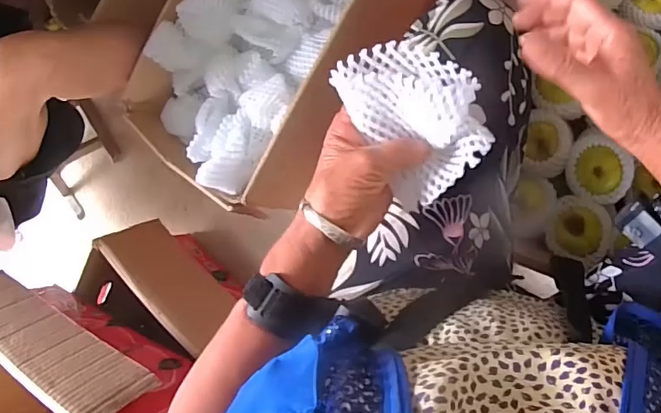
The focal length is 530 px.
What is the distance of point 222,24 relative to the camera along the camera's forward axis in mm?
688

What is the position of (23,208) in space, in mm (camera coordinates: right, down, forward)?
(-553, 14, 818)

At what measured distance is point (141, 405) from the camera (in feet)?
1.742

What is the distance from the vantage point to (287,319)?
0.356 metres

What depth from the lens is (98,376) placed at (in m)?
0.548

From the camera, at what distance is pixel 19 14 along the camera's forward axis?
990mm

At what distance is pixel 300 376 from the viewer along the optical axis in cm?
26.5

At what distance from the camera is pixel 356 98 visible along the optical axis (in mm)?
350

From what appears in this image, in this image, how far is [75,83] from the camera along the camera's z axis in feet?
2.152

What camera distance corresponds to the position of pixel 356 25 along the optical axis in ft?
1.981
